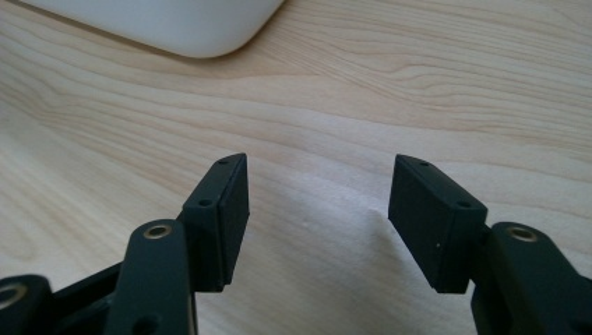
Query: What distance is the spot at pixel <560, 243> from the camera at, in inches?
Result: I'd say 4.3 inches.
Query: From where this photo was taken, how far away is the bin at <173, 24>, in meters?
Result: About 0.138 meters from the camera.
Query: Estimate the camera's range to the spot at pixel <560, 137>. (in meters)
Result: Depth: 0.129 meters.
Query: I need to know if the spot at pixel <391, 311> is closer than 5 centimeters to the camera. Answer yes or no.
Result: No.
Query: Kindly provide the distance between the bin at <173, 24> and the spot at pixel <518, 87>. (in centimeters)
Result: 16.4 centimeters or so.
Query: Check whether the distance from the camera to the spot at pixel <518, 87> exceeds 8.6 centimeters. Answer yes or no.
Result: Yes.
